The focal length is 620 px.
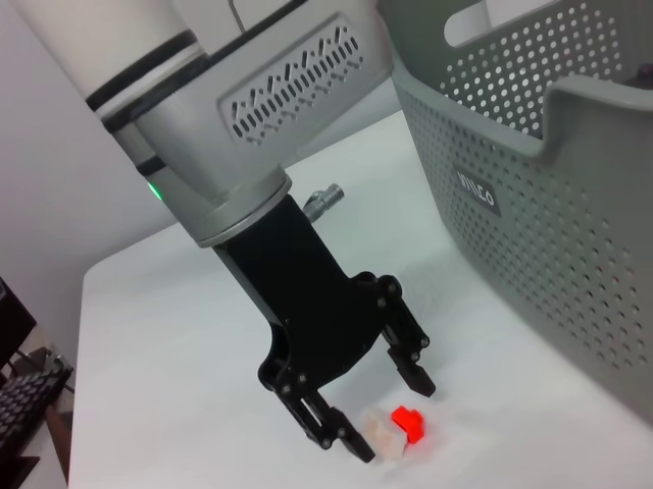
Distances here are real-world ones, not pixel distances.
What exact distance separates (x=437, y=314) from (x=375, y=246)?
12.6 cm

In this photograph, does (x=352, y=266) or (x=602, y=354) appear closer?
(x=602, y=354)

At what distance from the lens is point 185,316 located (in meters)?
0.597

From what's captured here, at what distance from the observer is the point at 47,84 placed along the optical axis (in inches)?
27.93

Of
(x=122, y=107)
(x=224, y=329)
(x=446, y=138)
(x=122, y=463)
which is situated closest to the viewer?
(x=122, y=107)

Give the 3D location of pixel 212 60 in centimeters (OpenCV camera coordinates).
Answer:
(-4.9, -7.6, 25.3)

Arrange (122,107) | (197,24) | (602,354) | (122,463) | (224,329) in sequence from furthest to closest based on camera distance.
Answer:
(197,24)
(224,329)
(122,463)
(602,354)
(122,107)

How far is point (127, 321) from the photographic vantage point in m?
0.631

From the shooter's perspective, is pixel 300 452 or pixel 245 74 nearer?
pixel 245 74

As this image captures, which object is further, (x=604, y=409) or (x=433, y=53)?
(x=433, y=53)

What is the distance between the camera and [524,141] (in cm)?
27.5

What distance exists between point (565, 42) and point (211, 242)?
389mm

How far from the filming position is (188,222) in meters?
0.286

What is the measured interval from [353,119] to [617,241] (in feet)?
2.034

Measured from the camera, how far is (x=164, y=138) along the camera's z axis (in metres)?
0.254

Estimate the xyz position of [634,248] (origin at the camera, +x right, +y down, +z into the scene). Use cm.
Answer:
(11.7, 0.0, 24.3)

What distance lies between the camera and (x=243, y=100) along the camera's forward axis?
258 millimetres

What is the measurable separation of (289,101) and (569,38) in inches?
14.14

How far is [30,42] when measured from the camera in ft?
2.252

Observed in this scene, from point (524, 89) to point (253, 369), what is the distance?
330 millimetres

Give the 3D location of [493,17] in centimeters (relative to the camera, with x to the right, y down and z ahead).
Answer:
(21.2, -30.3, 82.4)

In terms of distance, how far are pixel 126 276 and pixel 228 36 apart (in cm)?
31.3

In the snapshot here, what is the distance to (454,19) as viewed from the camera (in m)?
0.817
